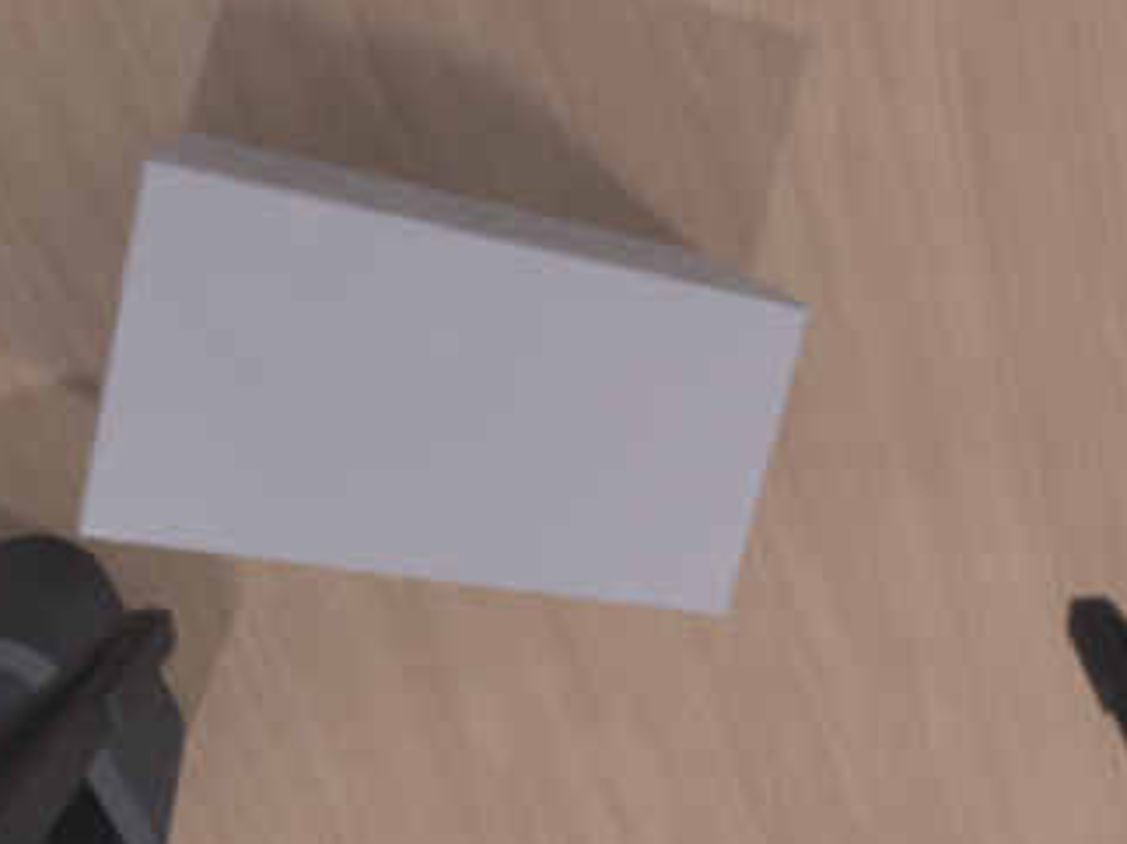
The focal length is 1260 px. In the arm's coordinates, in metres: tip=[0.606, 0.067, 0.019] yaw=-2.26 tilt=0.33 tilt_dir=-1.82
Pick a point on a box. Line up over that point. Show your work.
Box: at (428, 386)
Spot straight below the gripper: (485, 375)
Offset right in the image ≈ -0.012 m
Offset up in the image ≈ -0.002 m
Image right, in the arm's axes = (cos(yaw), sin(yaw)) = (cos(-2.26), sin(-2.26)) = (-0.636, -0.772)
Image up, in the arm's axes = (-sin(yaw), cos(yaw)) = (0.772, -0.636)
Move = offset right × image right + offset up × image up = -0.012 × (-0.636, -0.772) + (-0.002) × (0.772, -0.636) = (0.006, 0.011) m
Goal = tip + move = (0.606, 0.067) + (0.006, 0.011) = (0.612, 0.078) m
Length of the move = √(0.006² + 0.011²) = 0.013 m
Lined up to begin with (within 0.02 m)? 0.013 < 0.02, so yes
